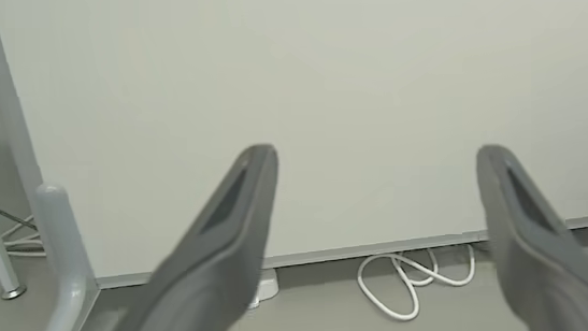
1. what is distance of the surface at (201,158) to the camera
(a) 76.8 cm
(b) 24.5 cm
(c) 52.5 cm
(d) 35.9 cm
(a) 76.8 cm
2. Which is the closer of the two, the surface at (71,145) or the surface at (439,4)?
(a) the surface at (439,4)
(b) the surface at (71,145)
(a) the surface at (439,4)
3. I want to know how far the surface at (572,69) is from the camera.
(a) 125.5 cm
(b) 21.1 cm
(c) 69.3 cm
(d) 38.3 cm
(c) 69.3 cm
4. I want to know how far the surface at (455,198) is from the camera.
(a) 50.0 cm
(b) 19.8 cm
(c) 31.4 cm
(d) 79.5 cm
(d) 79.5 cm
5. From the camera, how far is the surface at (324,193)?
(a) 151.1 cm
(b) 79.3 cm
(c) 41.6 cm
(b) 79.3 cm
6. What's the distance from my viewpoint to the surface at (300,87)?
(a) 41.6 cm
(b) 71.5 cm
(b) 71.5 cm
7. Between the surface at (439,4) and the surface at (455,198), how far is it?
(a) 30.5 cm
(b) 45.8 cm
(a) 30.5 cm
